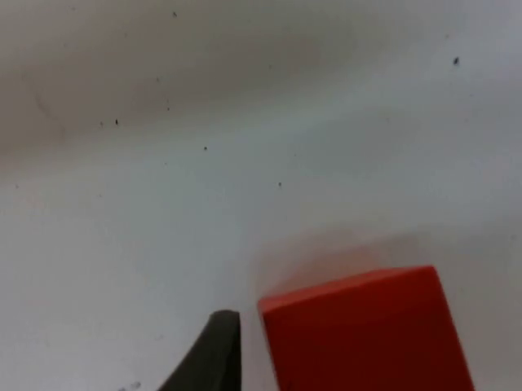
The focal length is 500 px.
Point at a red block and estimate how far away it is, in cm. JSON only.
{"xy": [376, 330], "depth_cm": 12.2}
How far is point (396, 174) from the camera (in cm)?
18.0
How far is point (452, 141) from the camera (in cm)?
18.3
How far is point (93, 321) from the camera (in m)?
0.167
